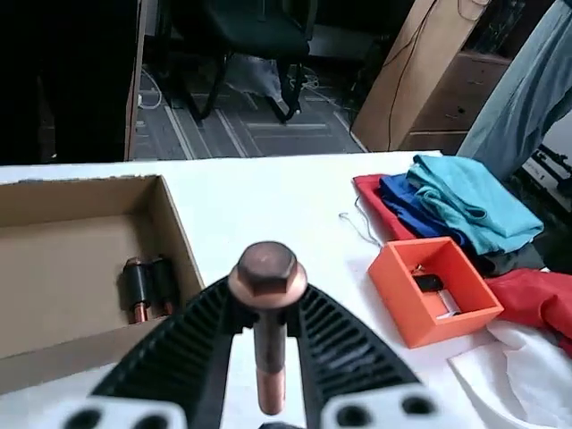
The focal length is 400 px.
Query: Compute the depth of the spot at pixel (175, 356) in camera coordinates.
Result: 0.09 m
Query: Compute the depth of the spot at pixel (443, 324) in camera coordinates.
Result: 0.39 m
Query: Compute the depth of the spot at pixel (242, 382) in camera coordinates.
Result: 0.34 m
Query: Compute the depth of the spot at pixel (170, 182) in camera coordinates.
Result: 0.47 m
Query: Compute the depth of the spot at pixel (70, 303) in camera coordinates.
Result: 0.34 m
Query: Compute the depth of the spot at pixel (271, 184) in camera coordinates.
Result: 0.52 m
